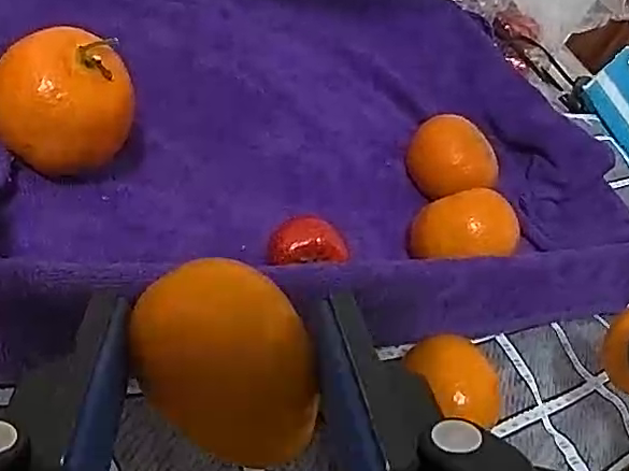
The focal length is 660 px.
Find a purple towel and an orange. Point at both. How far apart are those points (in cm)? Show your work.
Purple towel: pixel (288, 73), depth ≈ 30.1 cm
Orange: pixel (223, 355), depth ≈ 10.6 cm
Difference in the image plane ≈ 7.4 cm
Depth difference = 30.1 − 10.6 = 19.5 cm
Total distance = √(difference in the image plane² + depth difference²) = √(7.4² + 19.5²) = 20.9 cm
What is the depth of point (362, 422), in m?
0.08
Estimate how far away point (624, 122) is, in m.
0.44
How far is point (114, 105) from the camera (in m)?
0.18
